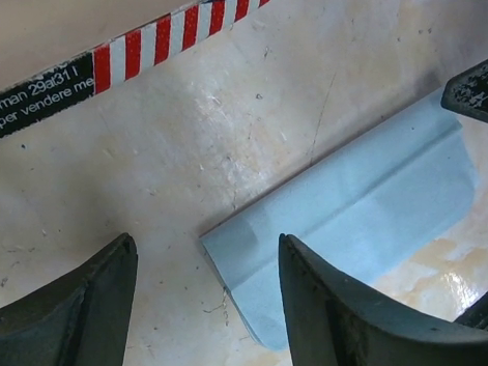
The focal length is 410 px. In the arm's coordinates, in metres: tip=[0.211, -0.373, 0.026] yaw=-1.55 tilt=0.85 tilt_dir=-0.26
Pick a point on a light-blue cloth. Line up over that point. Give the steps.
Light-blue cloth: at (394, 188)
Where the gripper would land: (198, 239)
Gap right in the image ≈ 0.095 m
Gap up in the image ≈ 0.018 m
Image right, in the arm's axes = (cos(yaw), sin(yaw)) = (cos(-1.55), sin(-1.55)) = (0.021, -1.000)
Image up, in the arm's axes = (-sin(yaw), cos(yaw)) = (1.000, 0.021)
Move = gap right × image right + gap up × image up = 0.095 × (0.021, -1.000) + 0.018 × (1.000, 0.021) = (0.020, -0.095) m
Target = tip + move = (0.211, -0.373) + (0.020, -0.095) = (0.231, -0.468) m
Distance to move = √(0.020² + (-0.095)²) = 0.097 m
Lined up before moving (within 0.02 m)? 0.097 ≥ 0.02, so no
